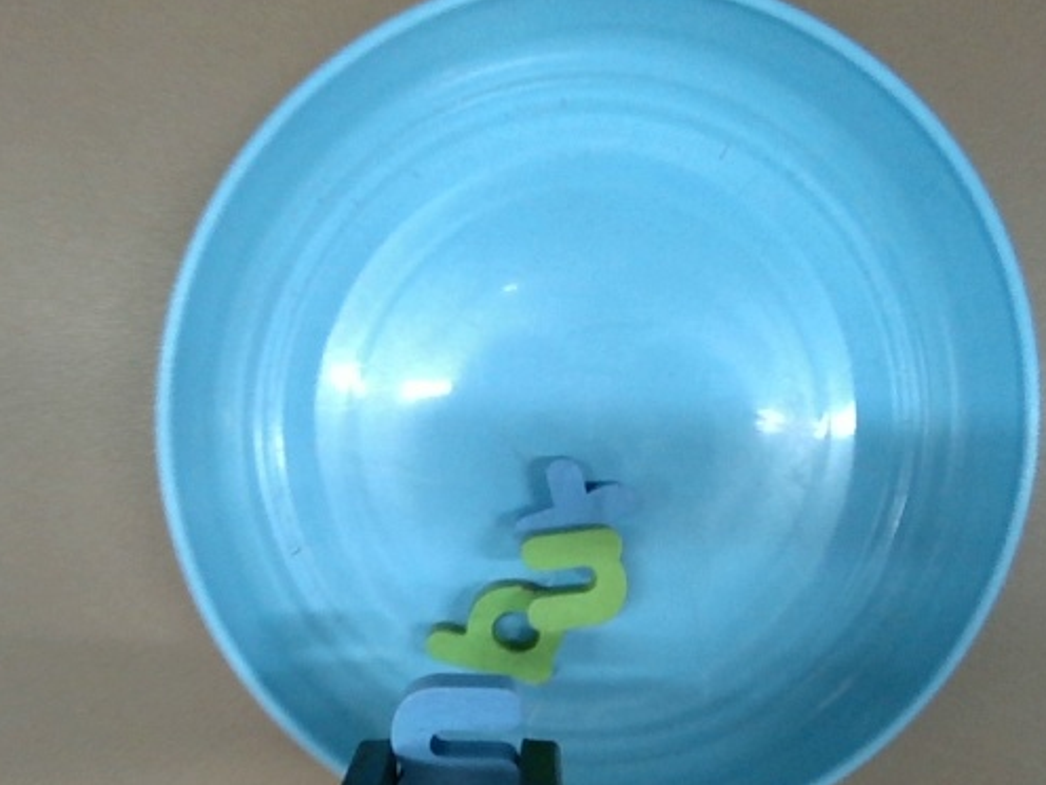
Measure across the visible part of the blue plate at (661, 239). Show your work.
True size ≈ 19.8 cm
Edge pixels: (159, 422), (1036, 422)
Apparent size = 1036 - 159 = 877 px
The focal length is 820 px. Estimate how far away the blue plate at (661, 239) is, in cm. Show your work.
Distance = focal length × true size / apparent size = 820 × 19.8 / 877 = 18.5 cm
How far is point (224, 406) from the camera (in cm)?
19.1
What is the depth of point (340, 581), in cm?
20.6
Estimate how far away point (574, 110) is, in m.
0.19
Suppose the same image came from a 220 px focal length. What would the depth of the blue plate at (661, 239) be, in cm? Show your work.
Distance = focal length × true size / apparent size = 220 × 19.8 / 877 = 5.0 cm
